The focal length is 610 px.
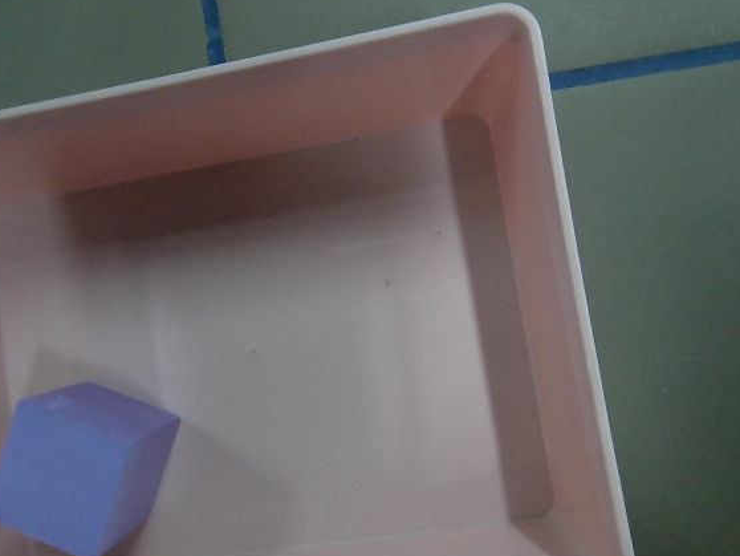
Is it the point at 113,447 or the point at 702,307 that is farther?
the point at 702,307

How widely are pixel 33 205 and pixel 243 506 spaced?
0.220 metres

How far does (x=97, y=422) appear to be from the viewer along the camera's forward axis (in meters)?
0.307

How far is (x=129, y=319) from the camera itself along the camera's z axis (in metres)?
0.360

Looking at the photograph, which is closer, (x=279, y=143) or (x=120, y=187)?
(x=279, y=143)

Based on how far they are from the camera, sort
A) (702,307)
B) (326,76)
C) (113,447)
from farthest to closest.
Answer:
(702,307) → (113,447) → (326,76)

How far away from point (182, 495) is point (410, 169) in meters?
0.228

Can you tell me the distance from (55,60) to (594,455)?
373mm

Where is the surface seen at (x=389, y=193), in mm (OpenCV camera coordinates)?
(11, -48, 349)

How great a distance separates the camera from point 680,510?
0.327 metres

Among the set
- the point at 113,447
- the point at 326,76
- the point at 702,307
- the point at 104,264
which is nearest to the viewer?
the point at 326,76

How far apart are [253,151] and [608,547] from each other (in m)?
0.264

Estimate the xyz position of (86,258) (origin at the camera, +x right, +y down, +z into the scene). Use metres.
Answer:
(-0.169, -0.012, 0.365)

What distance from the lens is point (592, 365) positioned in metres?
0.235

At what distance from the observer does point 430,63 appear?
0.903ft

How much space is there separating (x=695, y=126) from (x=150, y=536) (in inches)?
15.09

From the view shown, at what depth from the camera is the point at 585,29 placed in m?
0.344

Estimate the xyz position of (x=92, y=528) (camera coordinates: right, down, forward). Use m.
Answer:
(-0.133, 0.121, 0.293)

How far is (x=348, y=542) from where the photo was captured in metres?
0.343

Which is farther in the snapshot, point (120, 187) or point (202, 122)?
point (120, 187)

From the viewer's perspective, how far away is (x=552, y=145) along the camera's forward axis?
24.0 centimetres

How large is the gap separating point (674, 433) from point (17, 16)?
18.02 inches

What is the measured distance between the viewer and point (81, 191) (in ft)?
1.206
